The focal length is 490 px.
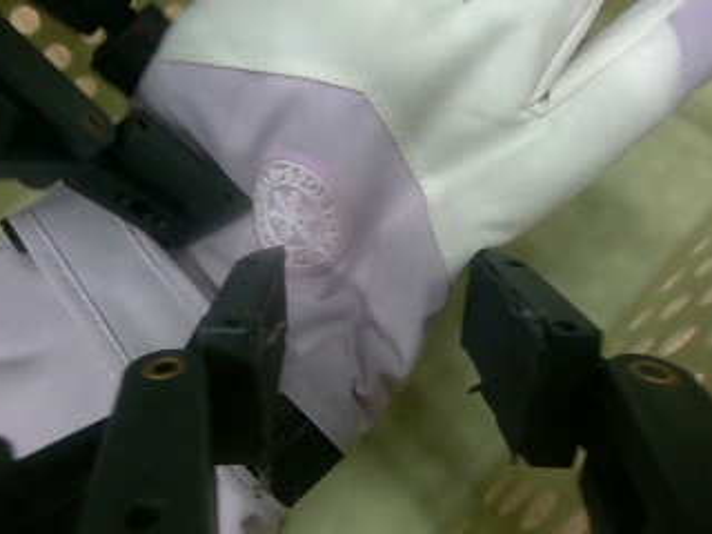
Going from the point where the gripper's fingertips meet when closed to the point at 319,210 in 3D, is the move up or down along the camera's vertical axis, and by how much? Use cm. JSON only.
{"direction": "up", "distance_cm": 1.8}

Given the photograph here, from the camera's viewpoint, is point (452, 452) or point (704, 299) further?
point (452, 452)

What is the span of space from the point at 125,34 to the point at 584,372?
116 millimetres

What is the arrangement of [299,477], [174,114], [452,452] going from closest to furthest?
[299,477] → [174,114] → [452,452]

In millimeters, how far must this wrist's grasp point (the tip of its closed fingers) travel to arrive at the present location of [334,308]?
17

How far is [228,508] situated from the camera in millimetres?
78

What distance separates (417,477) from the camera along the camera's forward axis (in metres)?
0.142

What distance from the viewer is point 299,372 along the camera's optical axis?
89 millimetres

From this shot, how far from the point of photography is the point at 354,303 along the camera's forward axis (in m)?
0.098

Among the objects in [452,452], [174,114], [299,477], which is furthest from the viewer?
[452,452]

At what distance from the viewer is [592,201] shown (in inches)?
6.54

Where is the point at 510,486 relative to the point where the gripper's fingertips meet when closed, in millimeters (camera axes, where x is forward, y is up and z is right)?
(9, -48, 36)

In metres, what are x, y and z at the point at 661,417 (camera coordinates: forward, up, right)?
(0.057, -0.017, 0.035)

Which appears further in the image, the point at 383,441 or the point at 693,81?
the point at 383,441

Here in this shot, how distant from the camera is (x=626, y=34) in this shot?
3.26 inches

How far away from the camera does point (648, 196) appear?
0.166 meters

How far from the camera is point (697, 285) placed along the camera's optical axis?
0.121m

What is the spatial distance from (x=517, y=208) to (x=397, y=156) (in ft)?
0.079

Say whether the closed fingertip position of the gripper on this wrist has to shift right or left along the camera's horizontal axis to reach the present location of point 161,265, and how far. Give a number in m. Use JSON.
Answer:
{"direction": "left", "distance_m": 0.043}

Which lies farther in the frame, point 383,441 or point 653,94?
point 383,441

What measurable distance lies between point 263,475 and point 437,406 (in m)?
0.080

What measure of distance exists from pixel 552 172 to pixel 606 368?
1.46 inches

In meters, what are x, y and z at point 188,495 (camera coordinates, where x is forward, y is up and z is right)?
(0.044, -0.021, -0.016)

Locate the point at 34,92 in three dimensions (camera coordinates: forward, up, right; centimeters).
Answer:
(7.9, 3.0, -5.5)

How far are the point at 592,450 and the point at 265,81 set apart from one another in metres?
0.083

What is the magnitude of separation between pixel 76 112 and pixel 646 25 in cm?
10.0

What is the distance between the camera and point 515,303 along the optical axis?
78 millimetres
